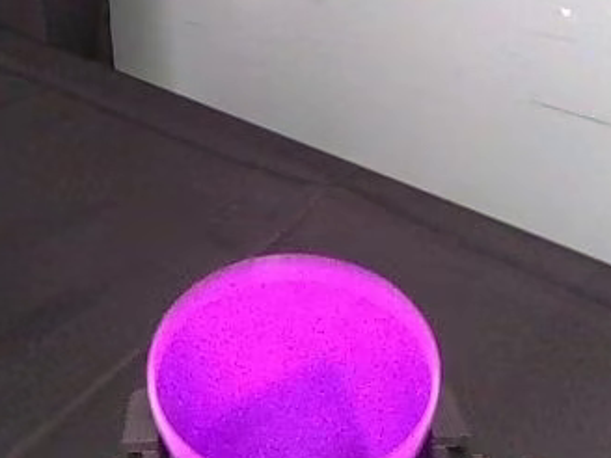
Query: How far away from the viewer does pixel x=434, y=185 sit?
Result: 80.6 cm
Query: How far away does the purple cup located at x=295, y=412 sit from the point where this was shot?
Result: 20.0 cm
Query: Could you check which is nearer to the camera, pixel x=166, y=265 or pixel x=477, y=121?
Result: pixel x=166, y=265
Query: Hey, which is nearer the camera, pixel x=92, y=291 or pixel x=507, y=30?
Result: pixel x=92, y=291
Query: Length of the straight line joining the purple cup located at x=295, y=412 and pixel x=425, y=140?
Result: 61.5 cm
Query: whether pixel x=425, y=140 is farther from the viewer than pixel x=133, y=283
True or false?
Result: true
